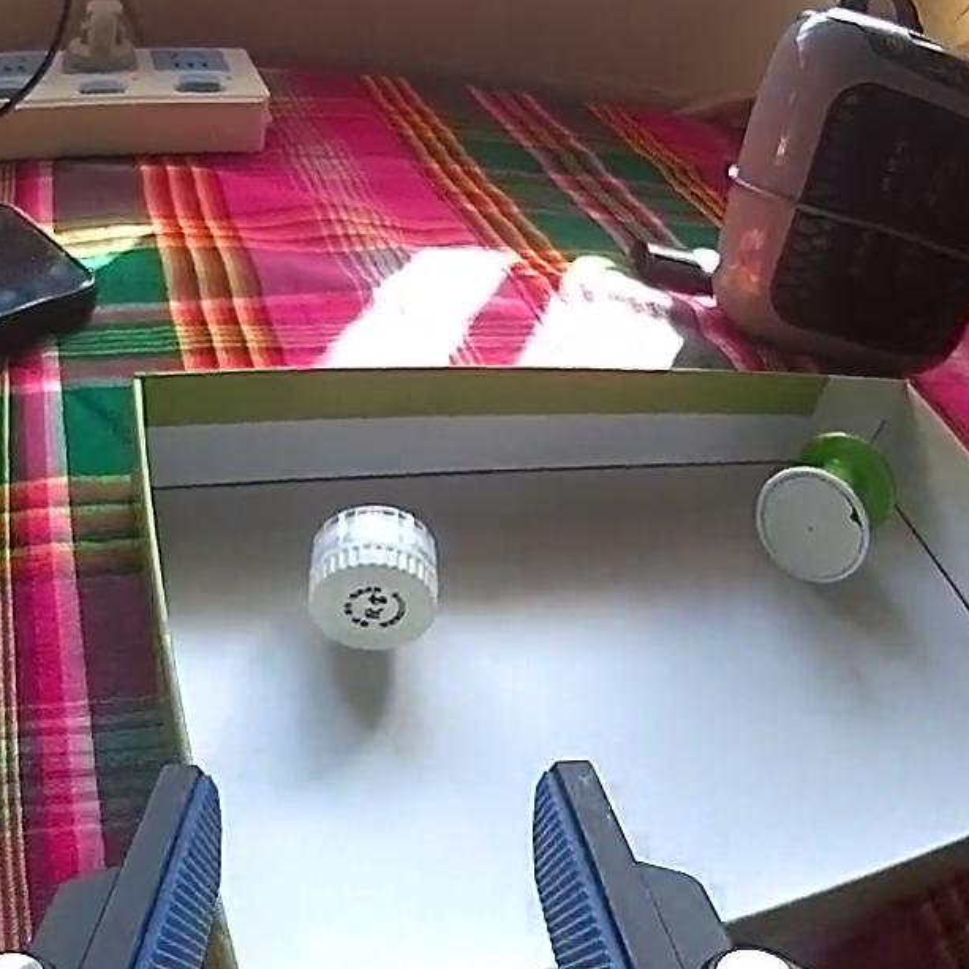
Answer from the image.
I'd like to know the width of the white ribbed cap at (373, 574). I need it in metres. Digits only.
0.027

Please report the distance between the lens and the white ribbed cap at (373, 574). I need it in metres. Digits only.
0.197

